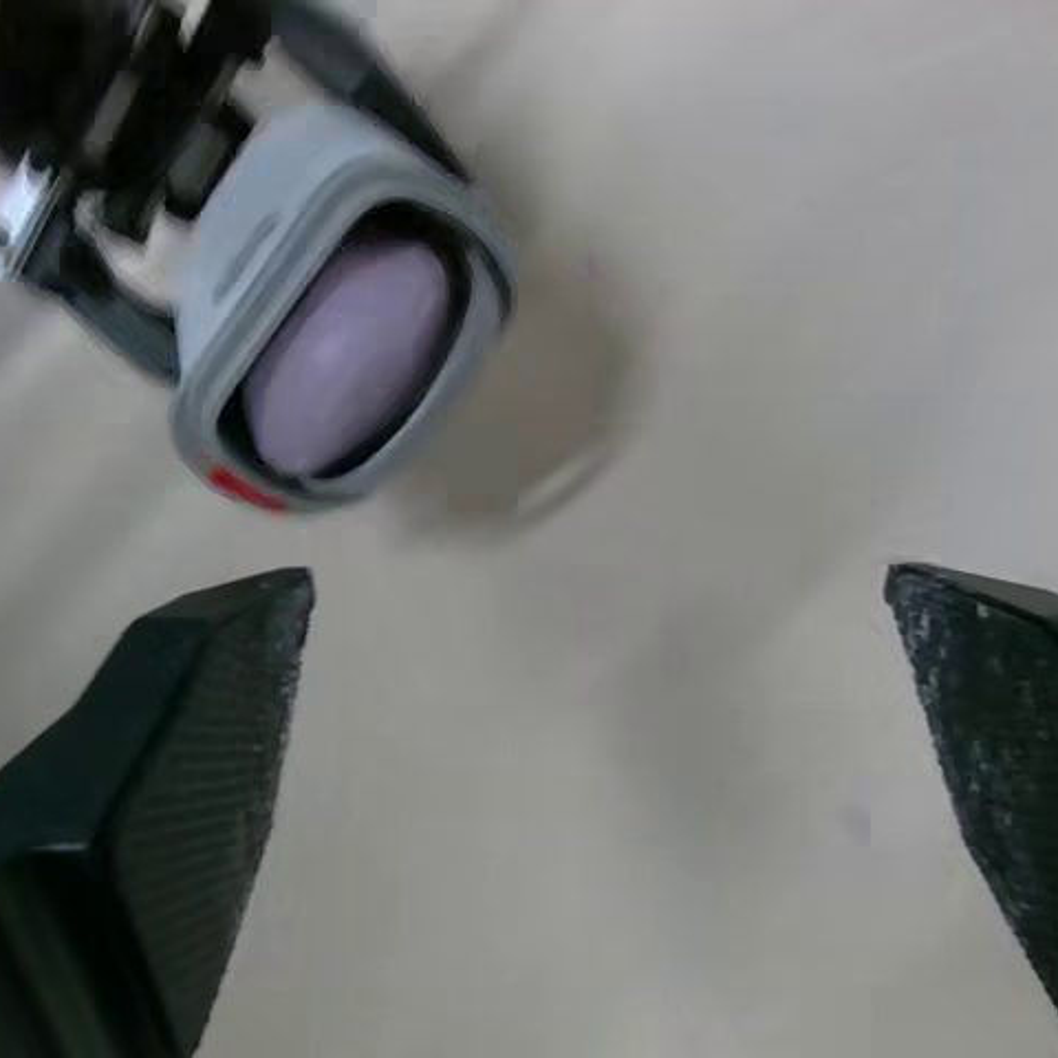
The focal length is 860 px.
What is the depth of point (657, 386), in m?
0.197
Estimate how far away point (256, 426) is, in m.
0.154
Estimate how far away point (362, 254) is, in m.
0.148
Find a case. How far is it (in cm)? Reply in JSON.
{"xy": [263, 265], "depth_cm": 14.2}
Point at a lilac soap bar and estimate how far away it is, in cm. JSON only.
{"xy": [353, 355], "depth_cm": 14.6}
